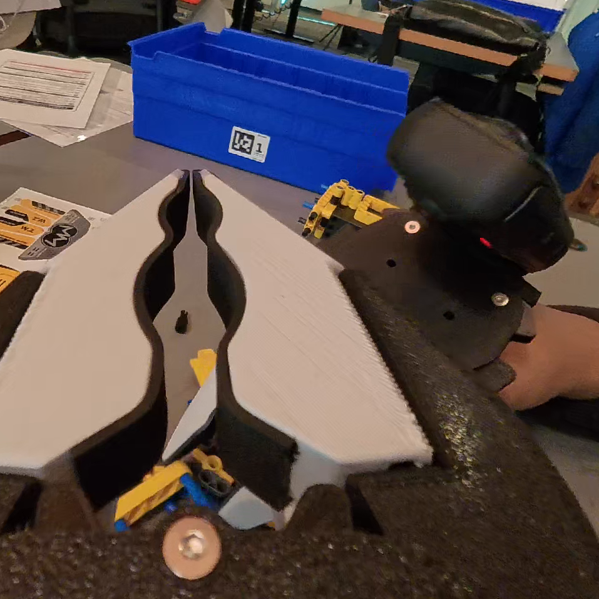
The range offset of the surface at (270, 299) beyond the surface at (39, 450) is 2.9 cm.
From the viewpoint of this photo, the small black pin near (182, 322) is 31.4 cm away.
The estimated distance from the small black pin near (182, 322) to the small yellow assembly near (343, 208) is 19.8 cm.
